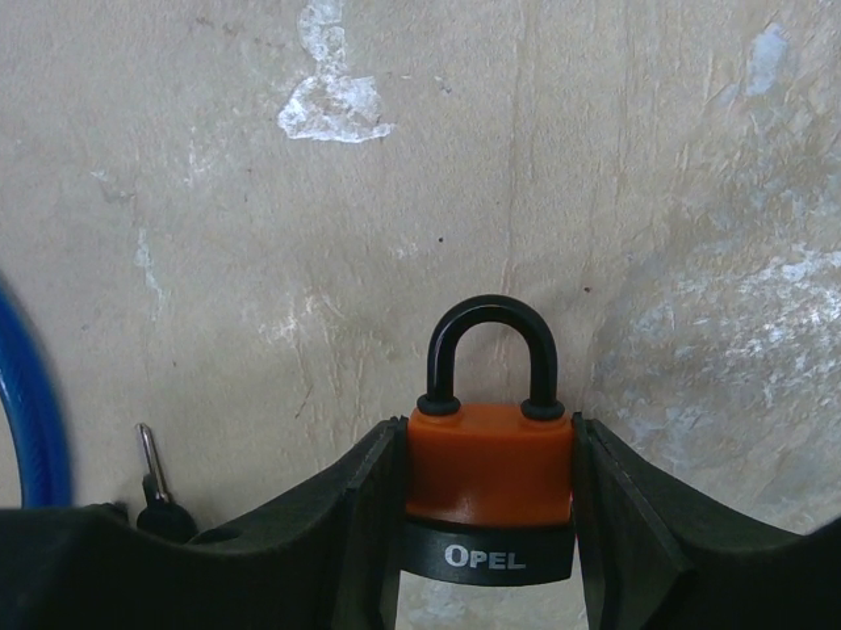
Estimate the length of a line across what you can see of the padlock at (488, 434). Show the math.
Physical size ≈ 7.2 cm
Opposite edges: (488, 295), (488, 584)
Size in pixels = 584 − 295 = 289 px
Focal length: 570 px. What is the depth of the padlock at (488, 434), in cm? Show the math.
Distance from the camera = focal length × physical size ÷ size in pixels = 570 × 7.2 ÷ 289 = 14.2 cm
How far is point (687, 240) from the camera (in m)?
0.152
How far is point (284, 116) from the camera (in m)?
0.161
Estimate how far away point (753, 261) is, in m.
0.151
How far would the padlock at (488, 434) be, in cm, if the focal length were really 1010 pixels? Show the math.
Distance from the camera = focal length × physical size ÷ size in pixels = 1010 × 7.2 ÷ 289 = 25.2 cm
